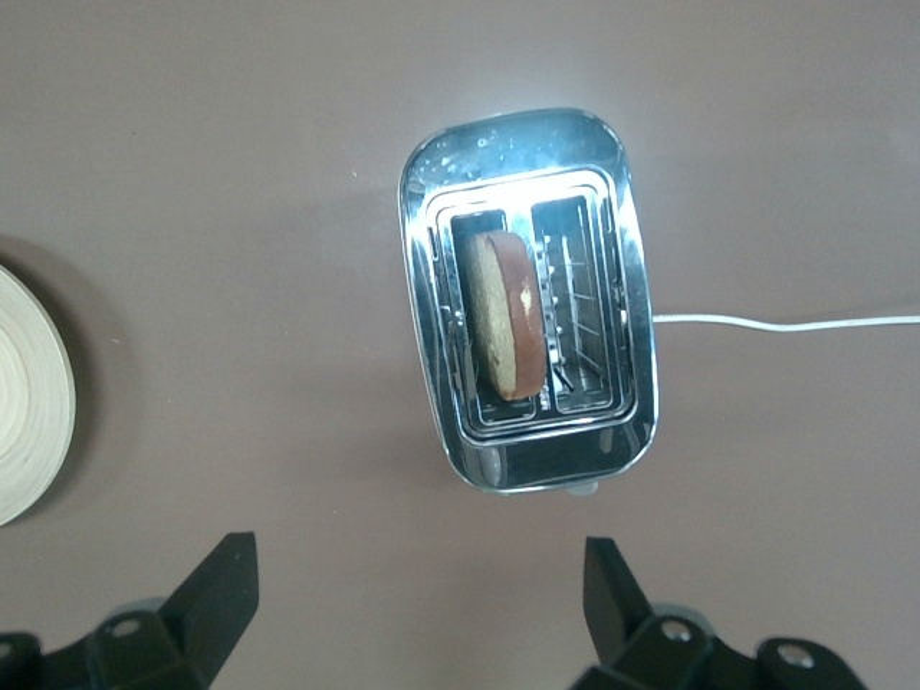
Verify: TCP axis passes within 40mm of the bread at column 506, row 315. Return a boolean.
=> false
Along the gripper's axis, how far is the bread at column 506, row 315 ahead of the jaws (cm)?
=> 16.3cm
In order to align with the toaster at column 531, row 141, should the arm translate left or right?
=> right
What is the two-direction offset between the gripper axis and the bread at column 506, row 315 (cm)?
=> right 3.7cm / up 5.9cm
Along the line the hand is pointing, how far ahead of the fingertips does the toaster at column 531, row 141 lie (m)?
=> 0.203m
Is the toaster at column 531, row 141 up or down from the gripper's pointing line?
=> up
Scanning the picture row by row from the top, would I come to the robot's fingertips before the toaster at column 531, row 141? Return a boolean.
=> false
